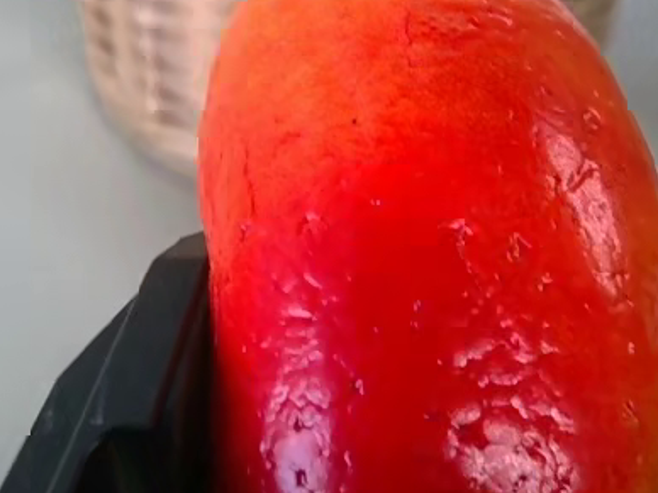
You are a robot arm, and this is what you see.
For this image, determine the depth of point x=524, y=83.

I'd estimate 63 millimeters.

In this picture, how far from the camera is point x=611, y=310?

Around 60 millimeters.

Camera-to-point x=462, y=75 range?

63 millimeters from the camera.

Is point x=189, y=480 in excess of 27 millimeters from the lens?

yes

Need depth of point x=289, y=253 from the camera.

I'd estimate 62 millimeters.

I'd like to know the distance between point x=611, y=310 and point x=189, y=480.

It comes to 42 millimeters.

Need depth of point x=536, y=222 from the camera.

Somewhere near 59 millimeters.

